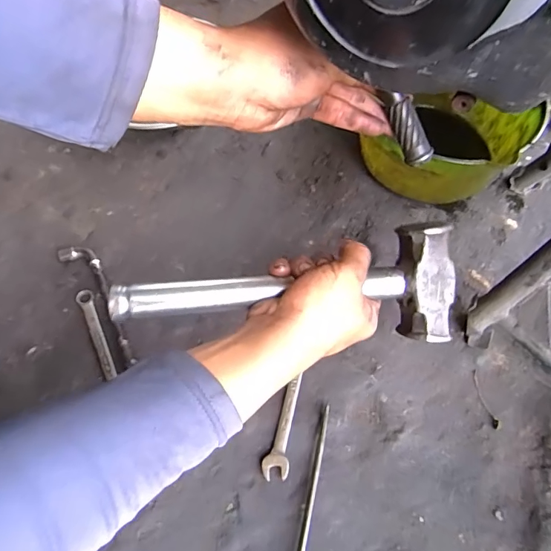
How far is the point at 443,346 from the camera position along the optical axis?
0.399 m

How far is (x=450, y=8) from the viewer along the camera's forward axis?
16.1cm

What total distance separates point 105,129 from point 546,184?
0.469 m

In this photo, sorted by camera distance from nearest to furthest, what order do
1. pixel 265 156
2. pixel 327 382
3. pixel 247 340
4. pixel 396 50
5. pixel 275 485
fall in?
pixel 396 50, pixel 247 340, pixel 275 485, pixel 327 382, pixel 265 156

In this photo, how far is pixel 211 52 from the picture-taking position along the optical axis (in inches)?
9.47

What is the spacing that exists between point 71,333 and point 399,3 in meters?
0.377

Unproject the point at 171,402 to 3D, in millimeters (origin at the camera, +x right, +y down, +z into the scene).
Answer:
(-59, 71, 242)

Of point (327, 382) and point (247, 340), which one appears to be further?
point (327, 382)

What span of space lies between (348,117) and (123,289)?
0.205 m

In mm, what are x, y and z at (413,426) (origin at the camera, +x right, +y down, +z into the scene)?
(118, 129, 366)

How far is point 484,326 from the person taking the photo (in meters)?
0.389

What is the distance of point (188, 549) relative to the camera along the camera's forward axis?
0.317 meters

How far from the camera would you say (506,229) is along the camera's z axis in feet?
1.504

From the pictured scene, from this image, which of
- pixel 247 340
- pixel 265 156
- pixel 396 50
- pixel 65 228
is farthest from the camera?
pixel 265 156

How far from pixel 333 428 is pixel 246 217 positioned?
23.5 centimetres

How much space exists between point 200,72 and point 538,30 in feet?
0.538

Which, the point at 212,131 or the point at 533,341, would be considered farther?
the point at 212,131

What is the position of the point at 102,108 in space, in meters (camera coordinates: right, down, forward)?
(-0.095, -0.091, 0.235)

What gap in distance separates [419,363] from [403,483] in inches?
4.07

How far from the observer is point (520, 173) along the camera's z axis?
466 millimetres

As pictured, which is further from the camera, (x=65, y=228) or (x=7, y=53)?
(x=65, y=228)

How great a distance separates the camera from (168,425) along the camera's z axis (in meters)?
0.235

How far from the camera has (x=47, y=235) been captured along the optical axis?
461 millimetres
